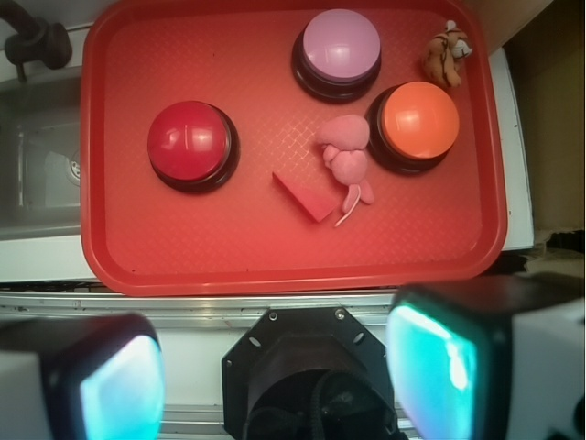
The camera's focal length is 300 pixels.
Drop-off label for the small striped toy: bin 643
Input: The orange button seen at 419,121 — depth? In cm, please.
Output: 26.2 centimetres
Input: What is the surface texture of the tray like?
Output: The tray has a fine raised crisscross texture across its surface.
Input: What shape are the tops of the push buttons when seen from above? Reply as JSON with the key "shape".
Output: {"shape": "round"}
Input: The spot at 19,193 — depth? In cm, please.
Output: 29.5 centimetres
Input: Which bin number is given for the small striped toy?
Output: The small striped toy should go in bin 643.
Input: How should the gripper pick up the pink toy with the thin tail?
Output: Grip it gently around its body rather than pulling it by its thin tail.
Input: Roughly how far is the orange button seen at 419,121 from the spot at 348,119 in the actual scene? In cm, please.
Output: 6.3 centimetres
